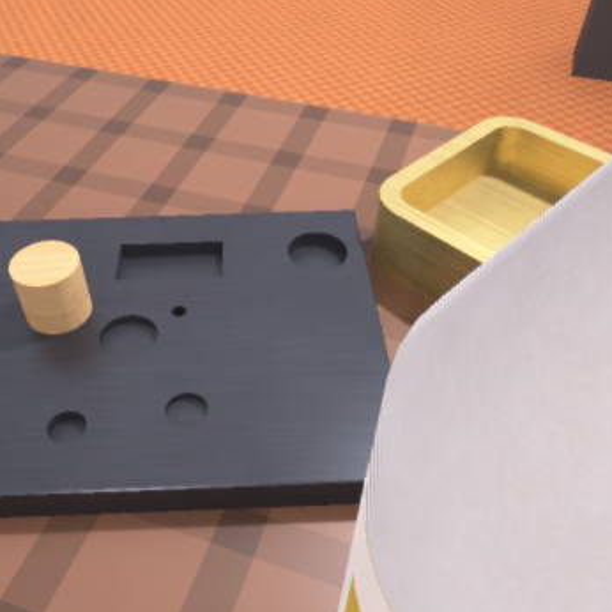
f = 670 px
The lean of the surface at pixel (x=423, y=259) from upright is 0°.
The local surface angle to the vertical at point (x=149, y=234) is 89°.
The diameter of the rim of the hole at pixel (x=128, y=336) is 2 cm.
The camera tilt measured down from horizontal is 45°.
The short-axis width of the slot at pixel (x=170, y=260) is 2 cm.
